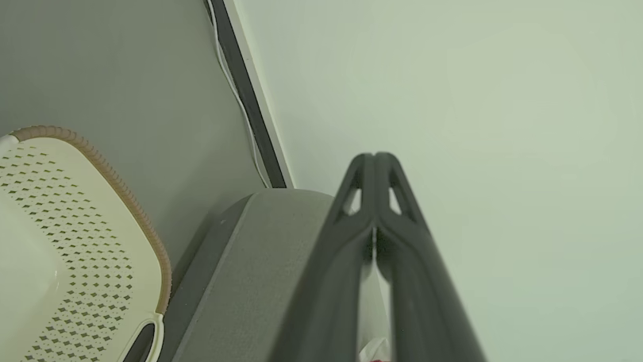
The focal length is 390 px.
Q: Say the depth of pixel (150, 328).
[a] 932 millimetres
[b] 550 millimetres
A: b
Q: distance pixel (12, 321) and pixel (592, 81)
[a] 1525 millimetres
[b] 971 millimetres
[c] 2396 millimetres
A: b
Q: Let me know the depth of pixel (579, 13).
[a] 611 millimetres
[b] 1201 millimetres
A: a
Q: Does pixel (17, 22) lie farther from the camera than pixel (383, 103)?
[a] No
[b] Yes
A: a
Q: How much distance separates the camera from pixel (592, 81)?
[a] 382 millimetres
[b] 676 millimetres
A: b
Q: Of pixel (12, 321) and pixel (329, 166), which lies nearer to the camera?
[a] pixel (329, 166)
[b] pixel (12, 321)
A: b
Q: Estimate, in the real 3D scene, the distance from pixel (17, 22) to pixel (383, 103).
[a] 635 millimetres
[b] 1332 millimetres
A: a
